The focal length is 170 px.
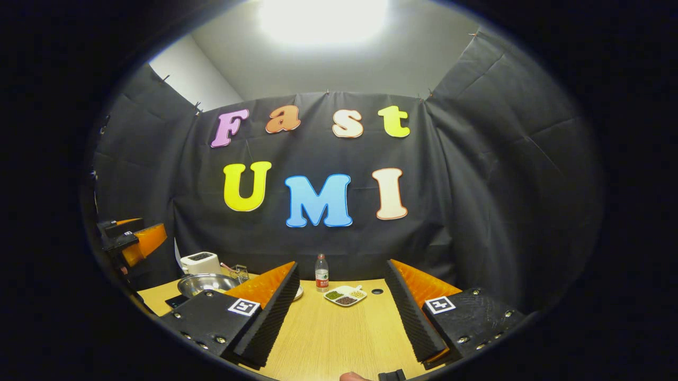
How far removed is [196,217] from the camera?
2.550 ft

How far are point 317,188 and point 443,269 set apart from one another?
86.0 cm

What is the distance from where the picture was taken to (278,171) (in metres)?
0.921

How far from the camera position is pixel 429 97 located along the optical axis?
0.873 meters

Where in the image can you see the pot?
(205, 283)

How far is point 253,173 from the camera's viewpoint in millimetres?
916

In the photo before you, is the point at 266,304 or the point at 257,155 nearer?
the point at 266,304

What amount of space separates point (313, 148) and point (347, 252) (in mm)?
681

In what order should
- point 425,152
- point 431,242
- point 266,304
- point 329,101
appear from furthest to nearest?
point 329,101 → point 425,152 → point 431,242 → point 266,304

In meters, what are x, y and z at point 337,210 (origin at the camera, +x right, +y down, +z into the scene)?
(-0.011, 0.093, 0.877)

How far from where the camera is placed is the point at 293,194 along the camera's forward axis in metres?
0.898

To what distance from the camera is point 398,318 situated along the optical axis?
413mm

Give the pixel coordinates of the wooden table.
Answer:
(328, 333)

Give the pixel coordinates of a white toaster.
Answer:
(200,262)

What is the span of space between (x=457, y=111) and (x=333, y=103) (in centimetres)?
78.7

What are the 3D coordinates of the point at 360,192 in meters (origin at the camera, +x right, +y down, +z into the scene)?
(0.109, -0.013, 0.884)

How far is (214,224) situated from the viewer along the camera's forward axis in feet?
2.708

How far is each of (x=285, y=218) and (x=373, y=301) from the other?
64.4cm

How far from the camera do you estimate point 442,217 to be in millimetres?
775

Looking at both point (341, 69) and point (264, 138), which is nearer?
point (264, 138)
